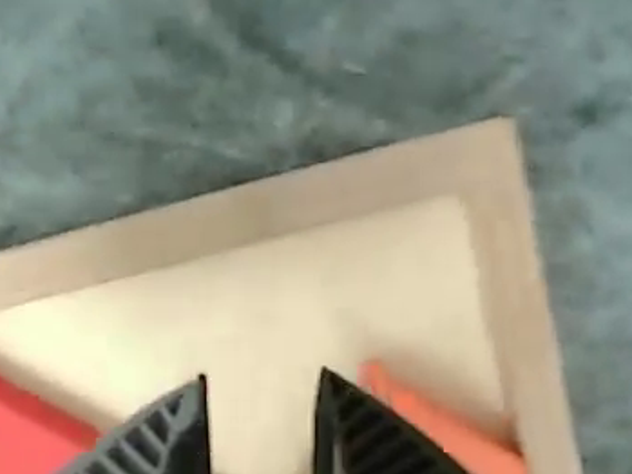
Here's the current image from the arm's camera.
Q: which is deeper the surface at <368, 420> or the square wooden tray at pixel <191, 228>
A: the square wooden tray at pixel <191, 228>
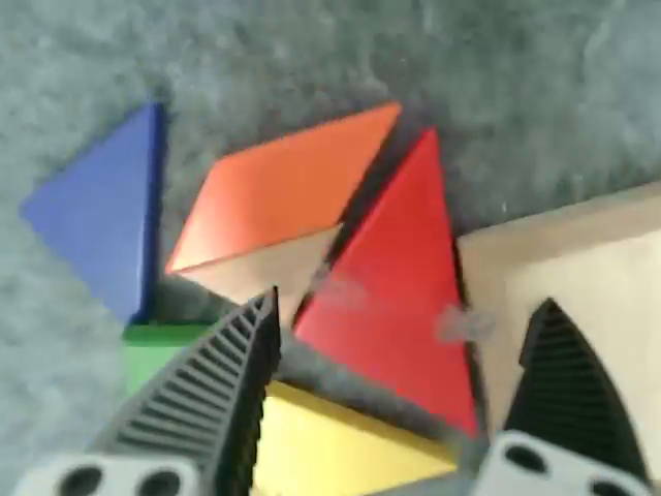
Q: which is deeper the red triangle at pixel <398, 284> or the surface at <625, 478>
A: the red triangle at pixel <398, 284>
